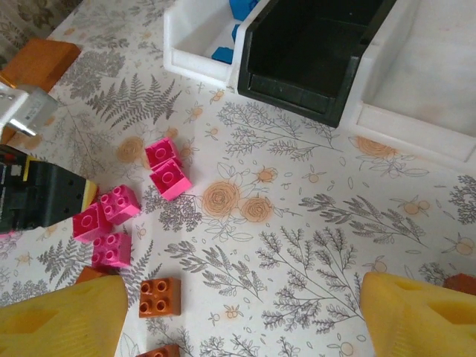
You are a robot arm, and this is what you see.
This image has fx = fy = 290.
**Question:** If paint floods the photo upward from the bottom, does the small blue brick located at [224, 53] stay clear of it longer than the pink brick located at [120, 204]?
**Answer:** yes

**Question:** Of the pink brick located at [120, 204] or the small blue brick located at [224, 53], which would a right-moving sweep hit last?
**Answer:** the small blue brick

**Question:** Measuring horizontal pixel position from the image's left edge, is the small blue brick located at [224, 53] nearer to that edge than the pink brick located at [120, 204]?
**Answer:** no

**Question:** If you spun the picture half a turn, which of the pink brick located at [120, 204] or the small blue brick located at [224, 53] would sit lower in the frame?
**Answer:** the small blue brick

